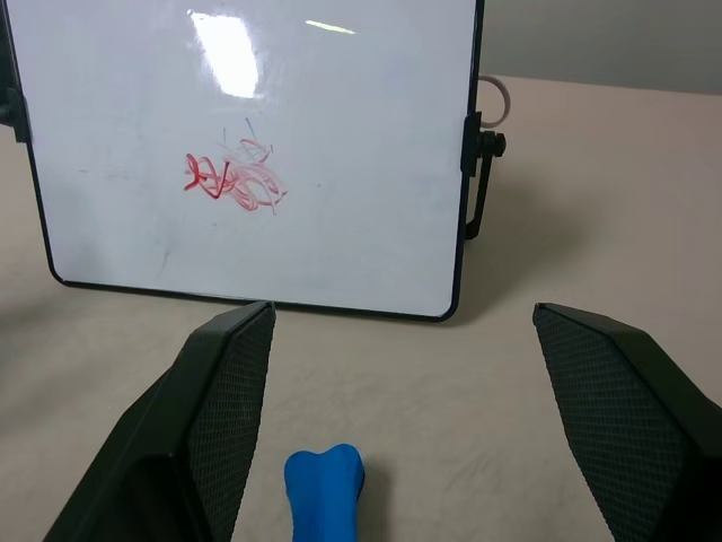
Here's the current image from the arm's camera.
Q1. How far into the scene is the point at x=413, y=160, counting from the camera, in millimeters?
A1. 250 mm

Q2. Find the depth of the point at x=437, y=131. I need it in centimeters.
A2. 24.3 cm

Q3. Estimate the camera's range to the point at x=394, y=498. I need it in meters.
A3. 0.202 m

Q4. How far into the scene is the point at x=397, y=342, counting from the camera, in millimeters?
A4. 269 mm

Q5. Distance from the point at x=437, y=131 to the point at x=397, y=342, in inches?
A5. 4.9 in

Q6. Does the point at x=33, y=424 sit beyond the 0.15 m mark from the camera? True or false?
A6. true

